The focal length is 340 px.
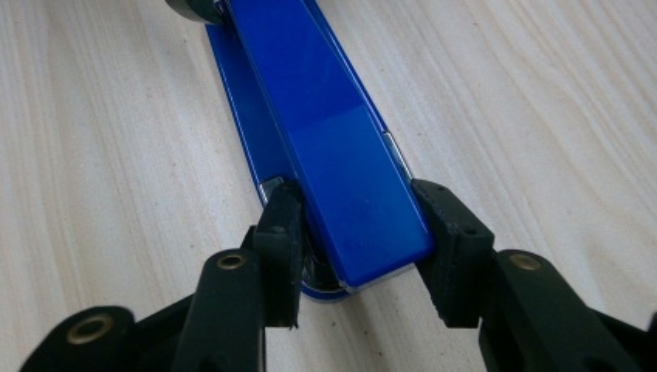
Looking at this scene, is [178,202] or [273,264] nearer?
[273,264]

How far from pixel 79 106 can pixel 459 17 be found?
0.175 m

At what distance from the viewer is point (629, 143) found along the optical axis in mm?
141

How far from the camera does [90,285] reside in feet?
0.432

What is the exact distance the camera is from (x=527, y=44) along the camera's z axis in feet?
0.496

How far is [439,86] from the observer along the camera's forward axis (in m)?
0.147

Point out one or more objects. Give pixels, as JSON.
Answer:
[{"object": "stapler", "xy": [333, 155]}]

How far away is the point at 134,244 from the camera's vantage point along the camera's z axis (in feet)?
0.442

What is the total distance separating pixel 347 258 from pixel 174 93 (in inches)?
4.60

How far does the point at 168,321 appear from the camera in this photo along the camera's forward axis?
0.064m

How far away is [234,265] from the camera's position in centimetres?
6.7

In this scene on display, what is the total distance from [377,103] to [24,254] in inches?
6.20

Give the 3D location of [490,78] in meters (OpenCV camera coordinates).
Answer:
(0.072, -0.047, 0.148)

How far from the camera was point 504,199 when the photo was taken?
0.449 feet

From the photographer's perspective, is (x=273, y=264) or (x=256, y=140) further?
(x=256, y=140)

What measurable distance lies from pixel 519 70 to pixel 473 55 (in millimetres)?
21

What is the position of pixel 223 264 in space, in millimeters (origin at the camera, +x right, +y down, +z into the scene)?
(-21, 16, 67)

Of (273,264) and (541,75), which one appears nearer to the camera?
(273,264)
